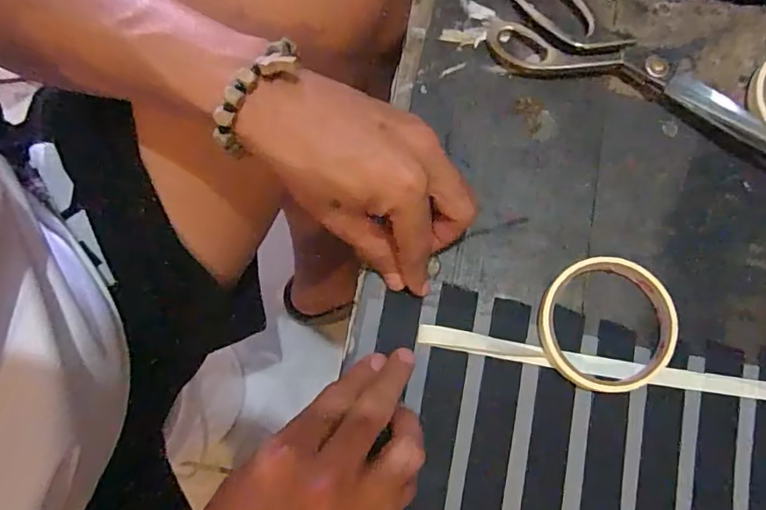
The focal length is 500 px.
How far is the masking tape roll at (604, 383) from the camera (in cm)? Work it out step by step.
Endpoints: (536, 325), (679, 325)
Actual size ≈ 9.4 cm
Size in the image = 679 - 536 = 143 px
Depth = focal length · actual size / size in the image = 500 · 9.4 / 143 = 32.9 cm
